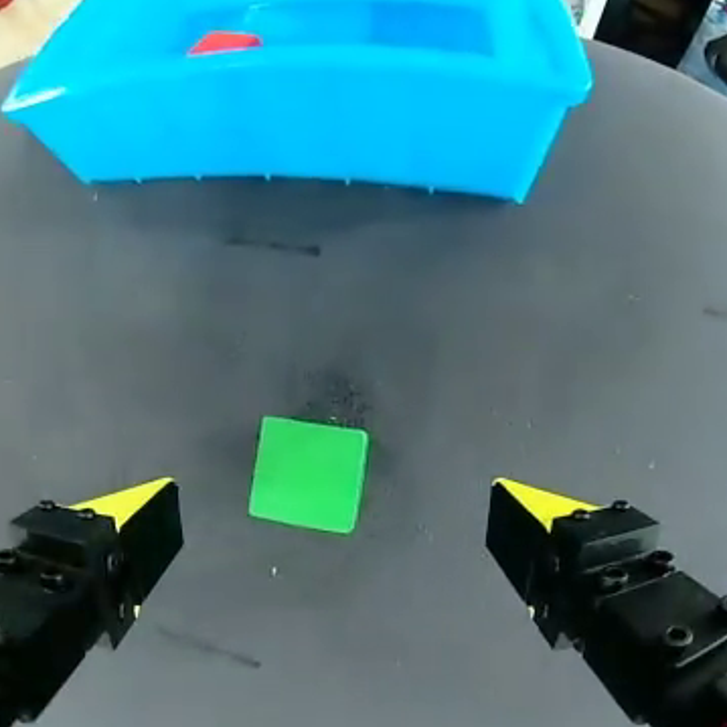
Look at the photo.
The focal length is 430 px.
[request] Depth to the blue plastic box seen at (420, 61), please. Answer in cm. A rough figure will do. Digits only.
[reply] 10
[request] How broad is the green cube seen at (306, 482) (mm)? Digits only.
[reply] 28
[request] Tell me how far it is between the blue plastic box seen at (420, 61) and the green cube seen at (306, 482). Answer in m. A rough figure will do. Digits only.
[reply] 0.12
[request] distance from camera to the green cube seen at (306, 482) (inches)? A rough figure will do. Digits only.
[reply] 4
